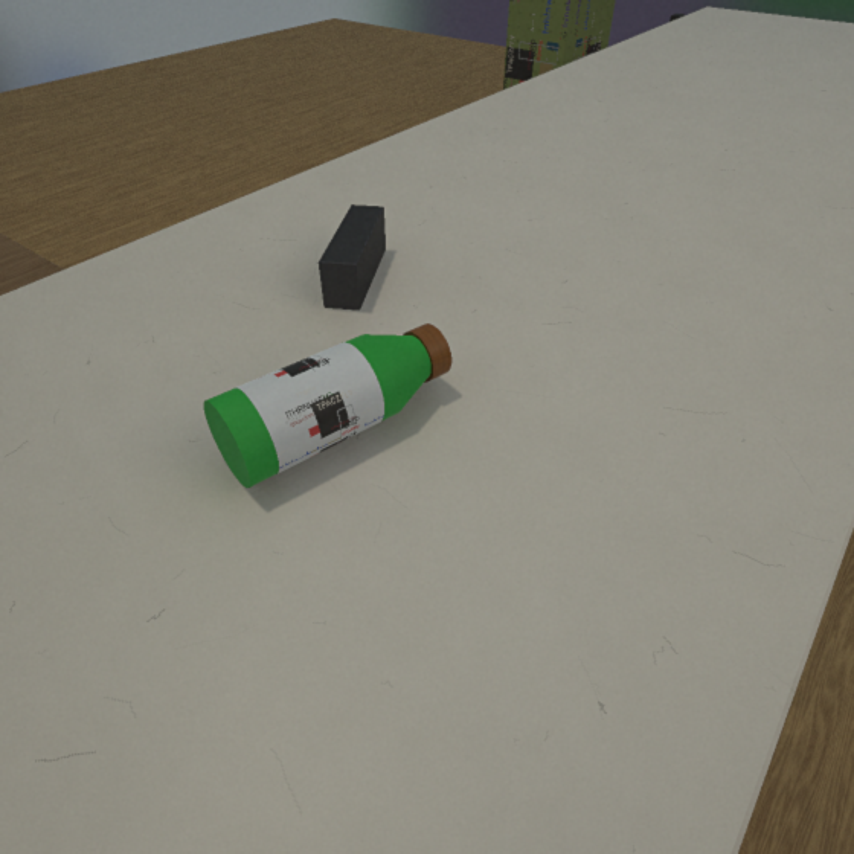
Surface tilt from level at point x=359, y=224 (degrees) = 0
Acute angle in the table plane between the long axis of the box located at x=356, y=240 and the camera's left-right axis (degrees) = 81
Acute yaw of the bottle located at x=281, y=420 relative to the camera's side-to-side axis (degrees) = 38
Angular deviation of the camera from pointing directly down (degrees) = 48
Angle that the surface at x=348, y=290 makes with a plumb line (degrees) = 0
